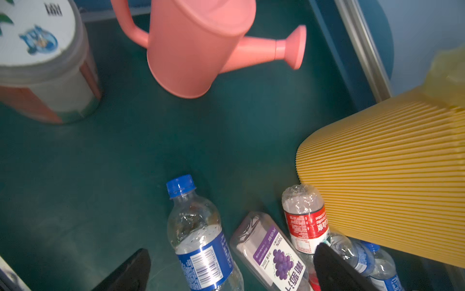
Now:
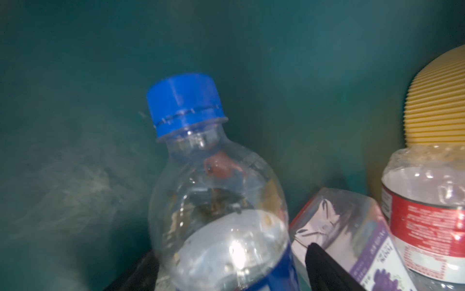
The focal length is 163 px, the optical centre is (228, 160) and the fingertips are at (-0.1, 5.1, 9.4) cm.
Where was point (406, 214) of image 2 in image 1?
[290, 221]
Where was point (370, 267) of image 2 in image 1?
[269, 248]
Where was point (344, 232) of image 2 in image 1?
[255, 232]
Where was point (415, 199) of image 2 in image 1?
[290, 213]
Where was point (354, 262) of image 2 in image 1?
[259, 244]
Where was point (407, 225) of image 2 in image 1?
[292, 226]
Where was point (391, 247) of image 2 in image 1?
[281, 237]
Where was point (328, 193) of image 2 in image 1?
[251, 214]
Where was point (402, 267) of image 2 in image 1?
[290, 248]
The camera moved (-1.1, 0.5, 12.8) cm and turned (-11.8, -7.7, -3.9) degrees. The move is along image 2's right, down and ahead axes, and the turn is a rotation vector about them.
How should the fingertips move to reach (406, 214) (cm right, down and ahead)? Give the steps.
In image 1: (290, 221)
Lens distortion: small
Corrected for the turn = (290, 221) rotated by (11.8, 7.7, 3.9) degrees = (309, 192)
Shift in x = 309 − 406 = -97 px
Pixels from centre = 309 − 228 = 81 px
Depth = (focal length × move right − pixels from centre × move ahead) ÷ shift = (163 × (-1.1) − 81 × 12.8) ÷ (-97) = (-179.3 − 1036.8) ÷ (-97) = -1216.1 ÷ (-97) = 12.5 cm
Right of the camera ≈ 13.7 cm
Down from the camera ≈ 3.9 cm
Offset = (right, down, depth) − fingertips = (13.7, 3.9, 12.5) − (-0.1, 5.1, 9.4) = (13.8, -1.2, 3.1) cm
Would the fingertips close on that exact spot? no
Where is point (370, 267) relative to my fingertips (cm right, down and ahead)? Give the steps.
In image 1: (269, 248)
Lens distortion: small
Corrected for the turn = (269, 248) rotated by (11.8, 7.7, 3.9) degrees = (284, 214)
Shift in x = 284 − 370 = -86 px
Pixels from centre = 284 − 228 = 56 px
Depth = (focal length × move right − pixels from centre × move ahead) ÷ shift = (163 × (-1.1) − 56 × 12.8) ÷ (-86) = (-179.3 − 716.8) ÷ (-86) = -896.1 ÷ (-86) = 10.4 cm
Right of the camera ≈ 9.1 cm
Down from the camera ≈ 6.4 cm
Offset = (right, down, depth) − fingertips = (9.1, 6.4, 10.4) − (-0.1, 5.1, 9.4) = (9.2, 1.3, 1.0) cm
Would the fingertips close on that exact spot? no
